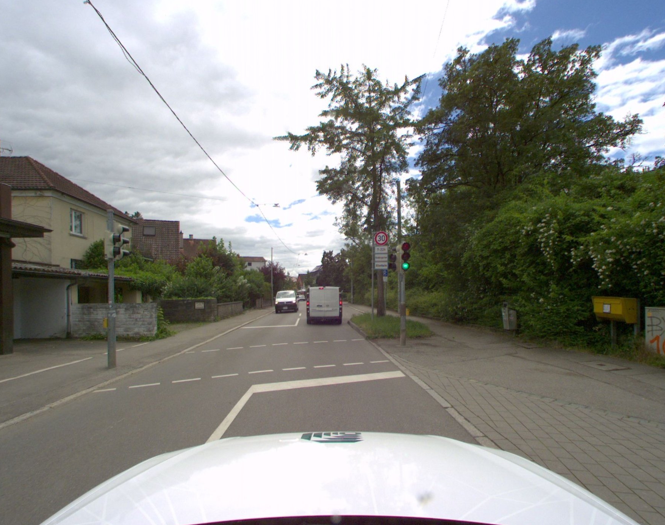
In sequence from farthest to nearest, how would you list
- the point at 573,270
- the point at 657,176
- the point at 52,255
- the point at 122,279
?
the point at 52,255 > the point at 122,279 > the point at 573,270 > the point at 657,176

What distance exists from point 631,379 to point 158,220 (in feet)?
144

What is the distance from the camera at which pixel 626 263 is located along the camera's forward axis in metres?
8.62

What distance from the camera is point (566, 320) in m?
9.61

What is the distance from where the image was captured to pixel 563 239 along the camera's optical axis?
30.4ft

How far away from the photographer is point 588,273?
31.7 feet

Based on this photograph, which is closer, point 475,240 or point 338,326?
point 475,240

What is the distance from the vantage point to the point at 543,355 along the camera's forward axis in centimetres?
896

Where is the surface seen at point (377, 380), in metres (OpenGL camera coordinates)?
(0.81, -2.13, -6.55)

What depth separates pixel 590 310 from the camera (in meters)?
9.56

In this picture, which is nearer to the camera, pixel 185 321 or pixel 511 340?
pixel 511 340

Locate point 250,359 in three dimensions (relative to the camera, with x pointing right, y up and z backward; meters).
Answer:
(-1.99, -2.33, -8.67)

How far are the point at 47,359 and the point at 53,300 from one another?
5006 mm

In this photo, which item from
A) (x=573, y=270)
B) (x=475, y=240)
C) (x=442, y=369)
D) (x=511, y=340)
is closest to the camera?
(x=442, y=369)

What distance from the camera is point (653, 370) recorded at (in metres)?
7.01

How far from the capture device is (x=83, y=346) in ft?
37.2

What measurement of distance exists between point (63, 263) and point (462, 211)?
21476mm

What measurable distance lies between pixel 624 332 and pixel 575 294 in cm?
139

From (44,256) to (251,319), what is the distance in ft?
38.2

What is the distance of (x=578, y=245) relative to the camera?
953 centimetres

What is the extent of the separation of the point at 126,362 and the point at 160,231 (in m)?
36.3

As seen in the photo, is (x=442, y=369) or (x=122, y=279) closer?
(x=442, y=369)

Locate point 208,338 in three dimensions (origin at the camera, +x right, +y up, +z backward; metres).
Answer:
(-4.58, -2.82, -13.33)
